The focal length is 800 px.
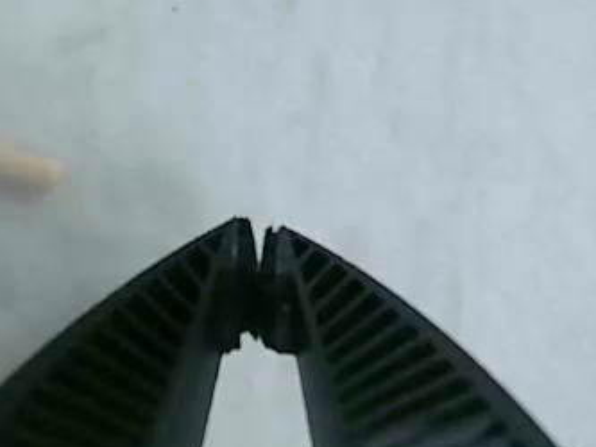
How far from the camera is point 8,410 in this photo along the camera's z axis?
0.098m

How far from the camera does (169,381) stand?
0.338 ft

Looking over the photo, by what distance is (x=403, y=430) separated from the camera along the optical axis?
0.312 ft

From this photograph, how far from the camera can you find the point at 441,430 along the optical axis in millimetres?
95

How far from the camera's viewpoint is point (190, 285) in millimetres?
123

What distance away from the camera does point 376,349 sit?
0.106m

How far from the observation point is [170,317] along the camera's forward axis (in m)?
0.115

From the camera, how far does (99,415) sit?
0.097 meters

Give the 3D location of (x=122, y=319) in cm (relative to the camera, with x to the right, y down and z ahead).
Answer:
(-2.4, 1.3, 11.3)

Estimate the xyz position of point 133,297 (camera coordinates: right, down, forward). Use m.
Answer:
(-0.023, 0.011, 0.117)

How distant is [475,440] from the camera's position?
94 mm
